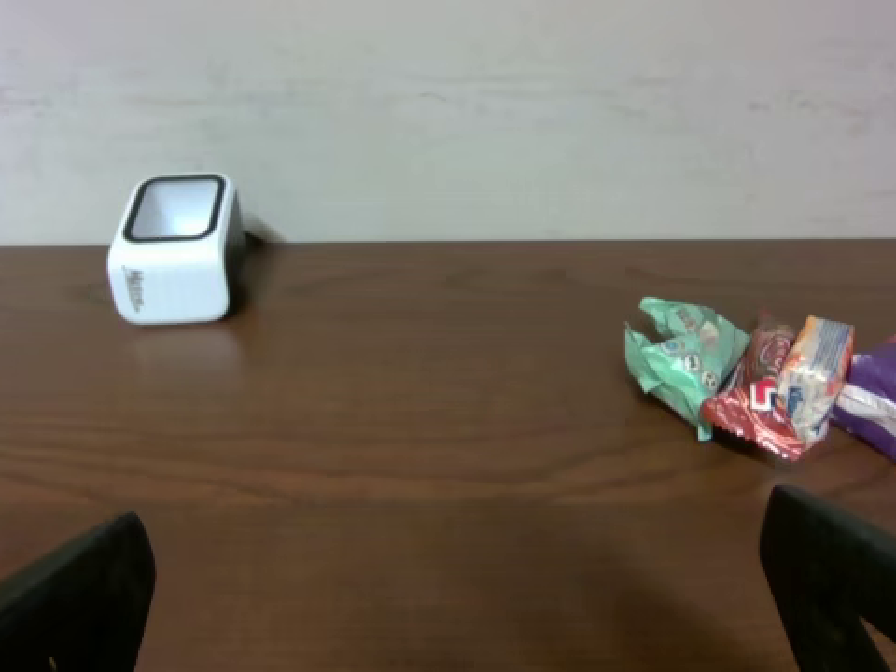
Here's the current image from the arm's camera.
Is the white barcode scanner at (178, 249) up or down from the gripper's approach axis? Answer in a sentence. In the gripper frame, the vertical direction toward the white barcode scanner at (178, 249) is down.
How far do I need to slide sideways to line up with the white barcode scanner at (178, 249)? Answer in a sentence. Laterally, the white barcode scanner at (178, 249) lies away from the gripper tips by 7.8 inches left.
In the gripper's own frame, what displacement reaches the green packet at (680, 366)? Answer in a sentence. The hand-frame displacement from the fingertips to the green packet at (680, 366) is 5.5 inches right, 3.7 inches down and 9.6 inches forward.
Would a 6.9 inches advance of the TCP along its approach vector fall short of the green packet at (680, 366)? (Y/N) Y.
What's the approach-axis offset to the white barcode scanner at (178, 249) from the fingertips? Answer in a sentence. Along the gripper's pointing direction, the white barcode scanner at (178, 249) lies ahead of the fingertips by 14.2 inches.
